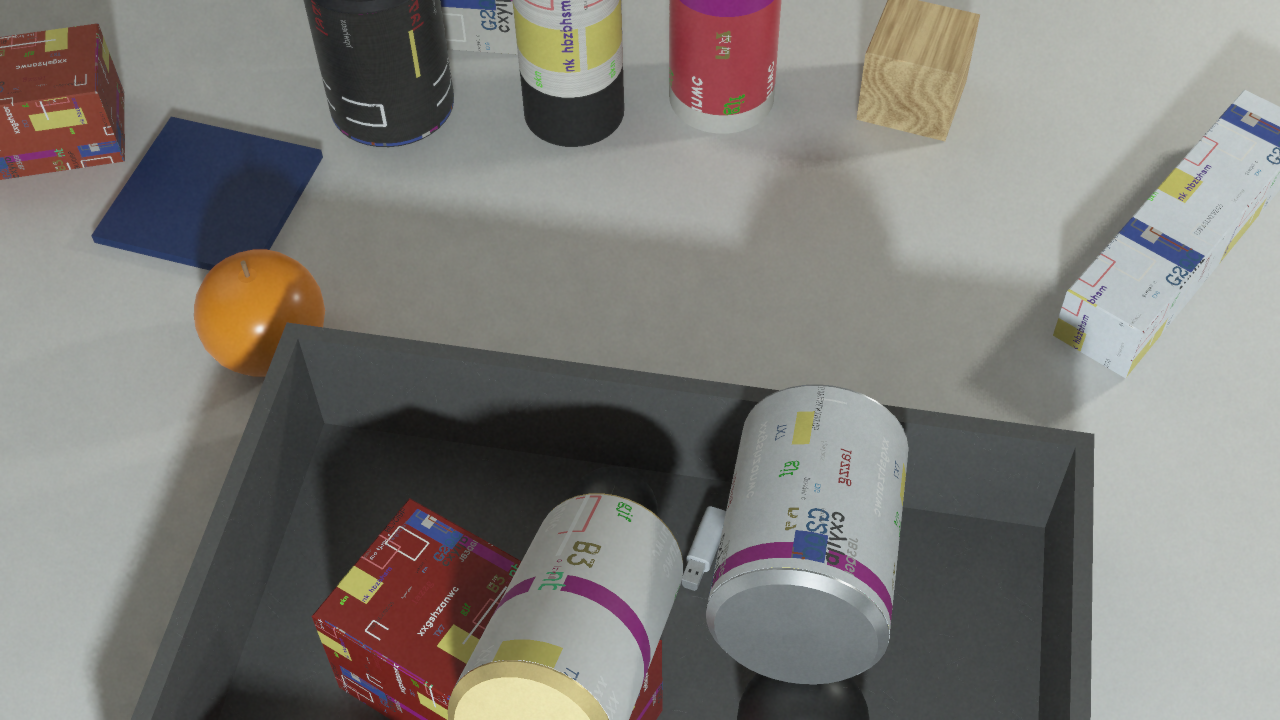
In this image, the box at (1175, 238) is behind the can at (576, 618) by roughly 9 in.
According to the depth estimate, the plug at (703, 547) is 30 in from the camera.
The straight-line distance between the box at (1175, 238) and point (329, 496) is 18 in.
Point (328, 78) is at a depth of 35 in.
